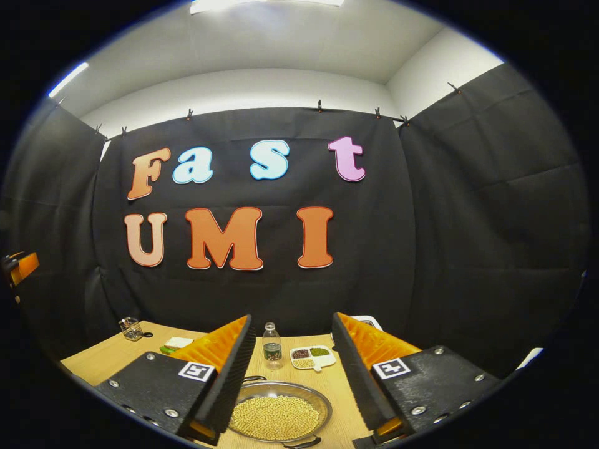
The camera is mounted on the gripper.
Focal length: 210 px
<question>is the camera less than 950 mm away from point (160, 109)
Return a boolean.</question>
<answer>False</answer>
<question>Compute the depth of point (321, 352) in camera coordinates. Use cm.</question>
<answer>58.8 cm.</answer>
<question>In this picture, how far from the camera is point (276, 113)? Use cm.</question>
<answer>93.4 cm.</answer>
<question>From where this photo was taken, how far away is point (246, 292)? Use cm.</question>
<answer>82.9 cm.</answer>
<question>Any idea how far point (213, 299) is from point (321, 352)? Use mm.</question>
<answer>546 mm.</answer>
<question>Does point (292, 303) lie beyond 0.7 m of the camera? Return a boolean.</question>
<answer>True</answer>
